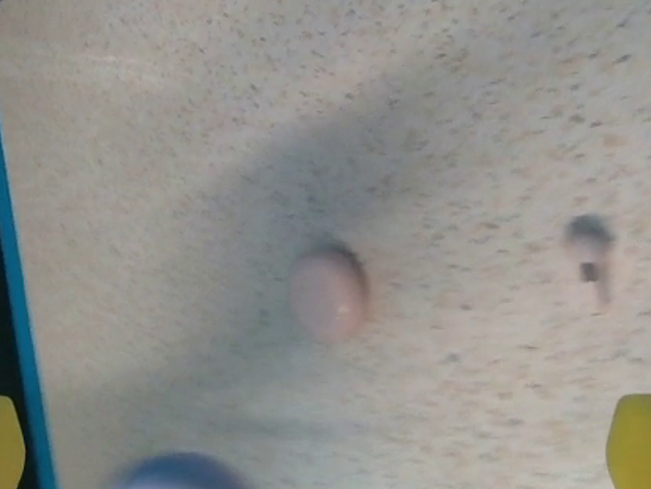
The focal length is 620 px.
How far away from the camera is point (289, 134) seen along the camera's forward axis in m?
0.362

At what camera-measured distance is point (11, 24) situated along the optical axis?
2.097 feet

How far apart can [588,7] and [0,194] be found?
0.696m

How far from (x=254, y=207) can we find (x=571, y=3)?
218 millimetres

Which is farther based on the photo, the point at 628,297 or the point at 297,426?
the point at 297,426

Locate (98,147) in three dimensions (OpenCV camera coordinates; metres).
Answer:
(-0.198, -0.084, 0.527)

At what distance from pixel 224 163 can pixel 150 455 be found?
261mm

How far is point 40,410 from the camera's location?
0.689 meters

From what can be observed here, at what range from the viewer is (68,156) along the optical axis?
0.568 metres

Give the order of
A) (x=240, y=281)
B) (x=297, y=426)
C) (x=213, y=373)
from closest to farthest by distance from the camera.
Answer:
(x=297, y=426), (x=240, y=281), (x=213, y=373)

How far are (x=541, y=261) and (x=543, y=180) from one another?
3.4cm

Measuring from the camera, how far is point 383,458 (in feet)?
1.106

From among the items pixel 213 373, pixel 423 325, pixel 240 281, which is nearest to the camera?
pixel 423 325

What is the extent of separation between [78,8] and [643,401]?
1.856 ft

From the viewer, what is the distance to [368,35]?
31.4 cm

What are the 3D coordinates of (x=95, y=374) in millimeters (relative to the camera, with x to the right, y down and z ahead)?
(-212, 119, 568)

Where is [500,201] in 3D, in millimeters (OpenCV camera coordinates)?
(77, -19, 275)

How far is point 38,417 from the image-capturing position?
695mm

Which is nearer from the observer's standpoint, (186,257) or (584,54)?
(584,54)

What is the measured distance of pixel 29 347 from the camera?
2.297 feet

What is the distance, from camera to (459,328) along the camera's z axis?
29.7cm

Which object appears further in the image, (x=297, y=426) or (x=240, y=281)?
(x=240, y=281)

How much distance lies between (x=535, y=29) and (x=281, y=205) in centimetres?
17.7
